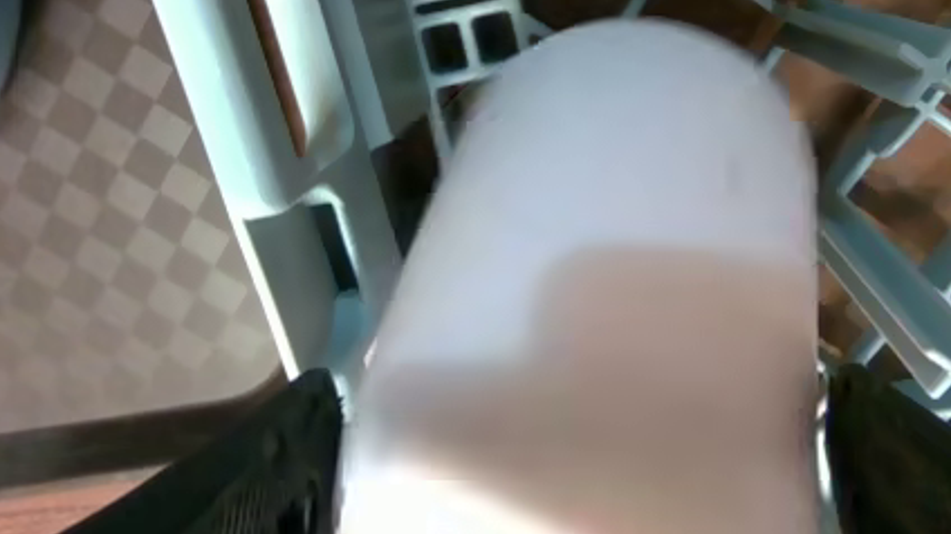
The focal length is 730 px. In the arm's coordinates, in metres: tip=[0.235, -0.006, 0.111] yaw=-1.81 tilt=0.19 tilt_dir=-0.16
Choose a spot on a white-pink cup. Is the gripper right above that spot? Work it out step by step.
White-pink cup: pixel (620, 212)
Where the gripper would land: (576, 183)
Gap right in the image ≈ 0.006 m
Gap up in the image ≈ 0.029 m (measured in the arm's xy plane; from this camera angle, the point appears below the landing spot)
Image right, in the arm's axes = (cos(yaw), sin(yaw)) = (cos(-1.81), sin(-1.81)) = (-0.237, -0.972)
Image up, in the arm's axes = (-sin(yaw), cos(yaw)) = (0.972, -0.237)
Move = gap right * image right + gap up * image up = 0.006 * (-0.237, -0.972) + 0.029 * (0.972, -0.237) = (0.027, -0.013) m
Goal = tip + move = (0.235, -0.006) + (0.027, -0.013) = (0.262, -0.019) m
Length of the move = sqrt(0.027^2 + (-0.013)^2) = 0.030 m
Lined up (within 0.02 m)? 0.030 >= 0.02, so no
